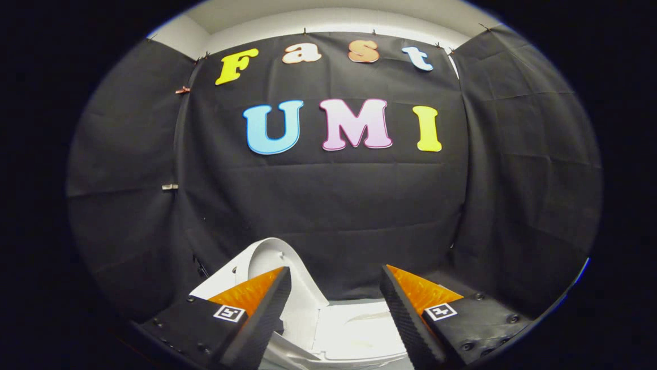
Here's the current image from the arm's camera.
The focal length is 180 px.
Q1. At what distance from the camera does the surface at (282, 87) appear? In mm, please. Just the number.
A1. 840

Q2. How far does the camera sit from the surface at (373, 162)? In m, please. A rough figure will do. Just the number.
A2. 0.91

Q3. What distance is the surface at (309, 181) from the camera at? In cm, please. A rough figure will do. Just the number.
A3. 91

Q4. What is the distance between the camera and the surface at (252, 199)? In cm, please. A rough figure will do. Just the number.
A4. 92

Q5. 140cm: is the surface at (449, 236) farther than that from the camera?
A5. no

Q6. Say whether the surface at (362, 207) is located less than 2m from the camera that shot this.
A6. yes

